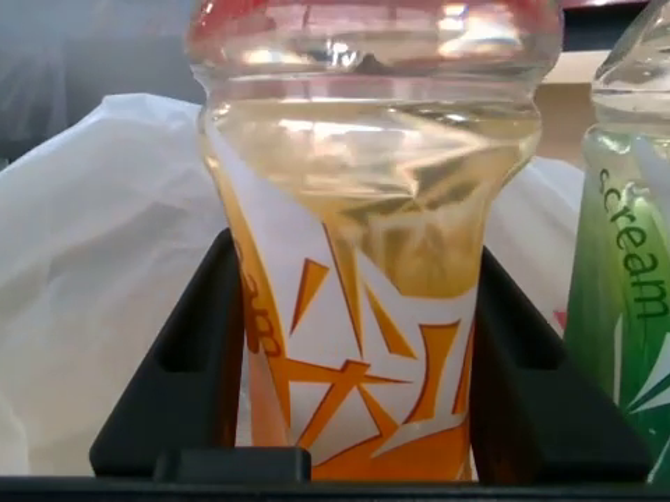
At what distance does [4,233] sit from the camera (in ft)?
0.43

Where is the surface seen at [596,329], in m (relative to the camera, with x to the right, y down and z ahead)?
(0.066, 0.020, 0.120)

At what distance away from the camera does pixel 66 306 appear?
6.74 inches

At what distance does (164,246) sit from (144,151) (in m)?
0.05

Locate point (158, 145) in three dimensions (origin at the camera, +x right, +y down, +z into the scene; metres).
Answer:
(-0.067, -0.040, 0.169)

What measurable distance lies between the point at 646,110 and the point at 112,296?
7.50 inches

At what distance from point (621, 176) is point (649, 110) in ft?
0.05

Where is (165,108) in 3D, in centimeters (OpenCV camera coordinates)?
(-6.3, -5.3, 16.7)

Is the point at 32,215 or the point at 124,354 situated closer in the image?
the point at 32,215

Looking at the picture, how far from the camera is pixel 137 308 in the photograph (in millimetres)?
207

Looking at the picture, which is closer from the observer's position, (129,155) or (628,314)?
(628,314)

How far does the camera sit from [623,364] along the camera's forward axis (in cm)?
11.3

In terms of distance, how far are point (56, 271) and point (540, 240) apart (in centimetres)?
20.3

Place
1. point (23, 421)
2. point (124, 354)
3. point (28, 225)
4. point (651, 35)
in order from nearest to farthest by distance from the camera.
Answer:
point (651, 35), point (28, 225), point (23, 421), point (124, 354)

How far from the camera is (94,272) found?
0.18 metres

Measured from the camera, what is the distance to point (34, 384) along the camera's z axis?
0.17 meters

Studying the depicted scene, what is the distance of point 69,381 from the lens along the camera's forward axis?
0.18 metres

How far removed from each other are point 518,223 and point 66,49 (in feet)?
1.28

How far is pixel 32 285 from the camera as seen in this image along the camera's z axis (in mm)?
151

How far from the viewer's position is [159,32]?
36.8cm

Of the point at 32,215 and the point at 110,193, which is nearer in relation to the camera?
the point at 32,215

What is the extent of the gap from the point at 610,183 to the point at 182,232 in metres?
0.16

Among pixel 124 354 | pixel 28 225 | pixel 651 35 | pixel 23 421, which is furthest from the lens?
pixel 124 354
